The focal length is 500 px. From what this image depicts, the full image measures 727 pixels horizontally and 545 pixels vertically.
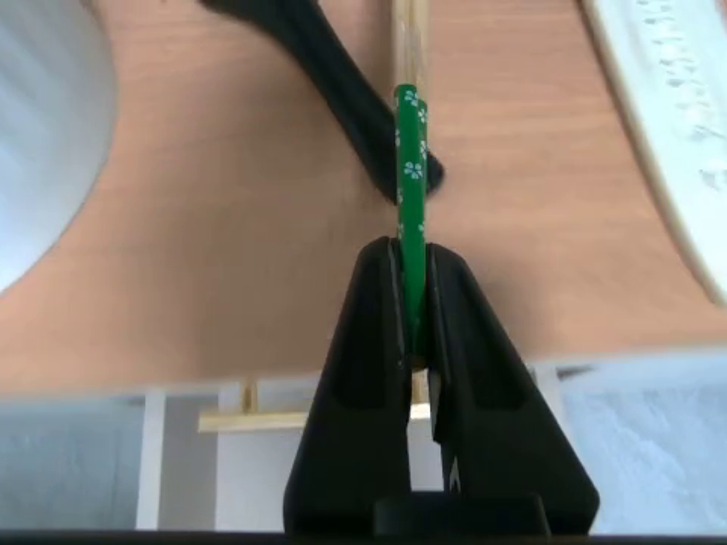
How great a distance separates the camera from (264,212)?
0.625ft

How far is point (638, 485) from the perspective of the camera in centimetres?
80.9

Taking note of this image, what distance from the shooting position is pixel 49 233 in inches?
7.34

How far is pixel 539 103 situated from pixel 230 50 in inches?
5.21

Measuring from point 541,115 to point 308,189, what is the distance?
0.10 m

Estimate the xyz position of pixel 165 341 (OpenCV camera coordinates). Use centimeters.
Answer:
(-6.8, 2.4, 17.2)

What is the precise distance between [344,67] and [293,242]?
0.223 feet

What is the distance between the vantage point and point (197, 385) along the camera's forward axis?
166 millimetres

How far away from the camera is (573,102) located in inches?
7.95

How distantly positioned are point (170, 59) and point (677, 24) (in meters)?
0.21

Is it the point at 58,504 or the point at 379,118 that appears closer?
the point at 379,118

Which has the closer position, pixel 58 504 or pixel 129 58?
pixel 129 58

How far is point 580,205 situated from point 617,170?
0.88 inches

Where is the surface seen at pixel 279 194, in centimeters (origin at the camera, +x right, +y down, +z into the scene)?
(-3.3, -3.0, 19.3)

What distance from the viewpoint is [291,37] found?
190 millimetres

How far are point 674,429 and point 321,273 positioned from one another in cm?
87.3

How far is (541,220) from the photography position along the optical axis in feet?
0.60

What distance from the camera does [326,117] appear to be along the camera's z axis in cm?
20.3

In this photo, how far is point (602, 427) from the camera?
2.689ft

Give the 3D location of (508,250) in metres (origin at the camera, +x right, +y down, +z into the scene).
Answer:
(0.052, -0.008, 0.177)
